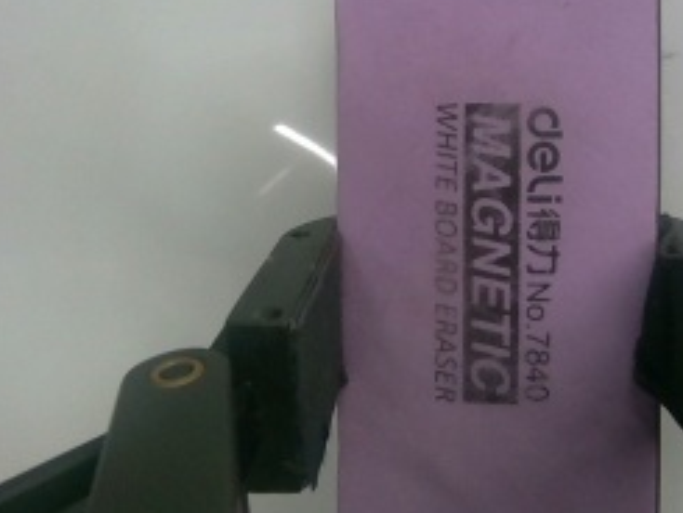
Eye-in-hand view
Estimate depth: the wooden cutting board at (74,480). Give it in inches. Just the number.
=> wooden cutting board not found
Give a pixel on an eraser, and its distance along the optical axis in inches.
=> (497,230), 3.5 in
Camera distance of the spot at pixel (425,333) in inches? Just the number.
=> 3.7
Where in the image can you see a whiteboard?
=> (59,104)
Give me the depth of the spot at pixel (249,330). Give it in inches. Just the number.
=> 2.8
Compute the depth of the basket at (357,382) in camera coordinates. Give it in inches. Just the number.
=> not in the image
